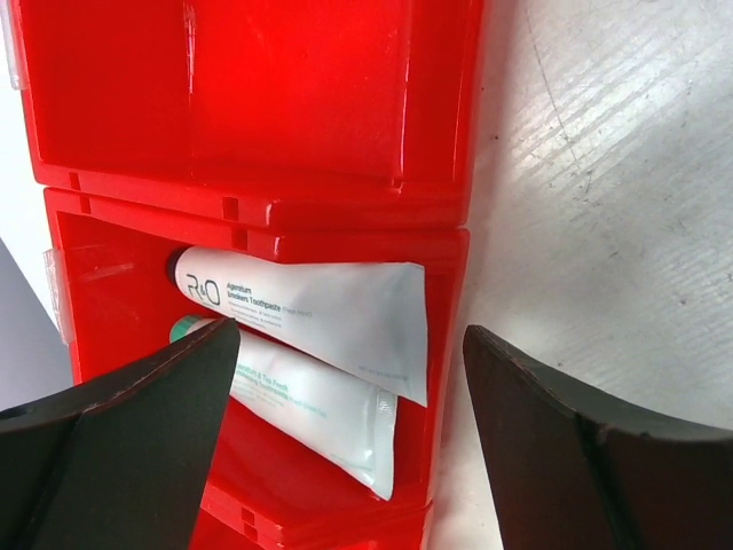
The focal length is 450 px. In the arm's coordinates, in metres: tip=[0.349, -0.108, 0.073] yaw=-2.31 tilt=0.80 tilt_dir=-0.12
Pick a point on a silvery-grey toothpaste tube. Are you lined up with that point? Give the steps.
Silvery-grey toothpaste tube: at (355, 315)
Going straight down, the gripper lands at: (362, 324)
Gap right in the image ~ -0.003 m
Gap up in the image ~ 0.003 m
Image right, in the arm's axes = (cos(yaw), sin(yaw)) = (cos(-2.31), sin(-2.31)) = (-0.674, -0.739)
Image up, in the arm's axes = (-sin(yaw), cos(yaw)) = (0.739, -0.674)
Move = gap right * image right + gap up * image up = -0.003 * (-0.674, -0.739) + 0.003 * (0.739, -0.674) = (0.004, 0.000) m
Goal = tip + move = (0.349, -0.108) + (0.004, 0.000) = (0.353, -0.108) m
Length of the move = sqrt(0.004**2 + 0.000**2) = 0.004 m
Lined up (within 0.02 m)? 0.004 < 0.02, so yes
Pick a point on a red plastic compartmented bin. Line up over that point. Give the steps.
Red plastic compartmented bin: at (286, 131)
Going straight down, the gripper lands at: (362, 324)
Gap right in the image ~ -0.070 m
Gap up in the image ~ 0.068 m
Image right, in the arm's axes = (cos(yaw), sin(yaw)) = (cos(-2.31), sin(-2.31)) = (-0.674, -0.739)
Image up, in the arm's axes = (-sin(yaw), cos(yaw)) = (0.739, -0.674)
Move = gap right * image right + gap up * image up = -0.070 * (-0.674, -0.739) + 0.068 * (0.739, -0.674) = (0.097, 0.006) m
Goal = tip + move = (0.349, -0.108) + (0.097, 0.006) = (0.446, -0.102) m
Length of the move = sqrt(0.097**2 + 0.006**2) = 0.097 m
Lined up to begin with (within 0.02 m)? 0.097 >= 0.02, so no
